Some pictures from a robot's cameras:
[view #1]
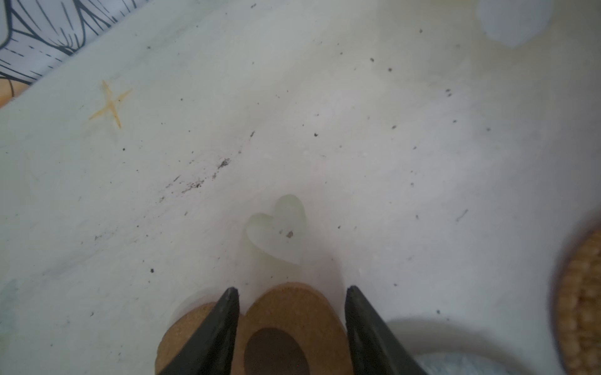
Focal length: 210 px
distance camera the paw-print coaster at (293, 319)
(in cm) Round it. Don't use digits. ten centimetres
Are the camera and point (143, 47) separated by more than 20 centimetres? no
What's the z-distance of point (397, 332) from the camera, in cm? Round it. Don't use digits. ten centimetres
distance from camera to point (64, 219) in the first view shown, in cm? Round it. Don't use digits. thirteen centimetres
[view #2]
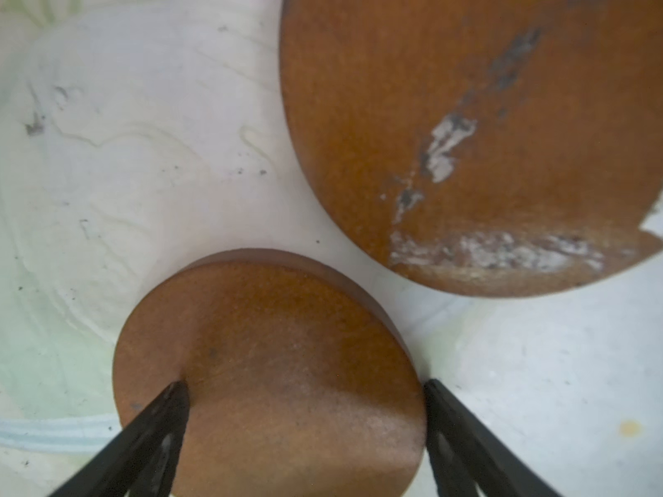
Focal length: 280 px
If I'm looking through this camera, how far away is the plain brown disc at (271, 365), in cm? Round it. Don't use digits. nine centimetres
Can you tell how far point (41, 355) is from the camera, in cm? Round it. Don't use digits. eleven centimetres
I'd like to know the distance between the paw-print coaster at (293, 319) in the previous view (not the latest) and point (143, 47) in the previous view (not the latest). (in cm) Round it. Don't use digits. eighteen centimetres
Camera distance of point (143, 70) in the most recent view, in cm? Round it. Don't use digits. eight centimetres
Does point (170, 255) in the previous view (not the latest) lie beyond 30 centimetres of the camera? no
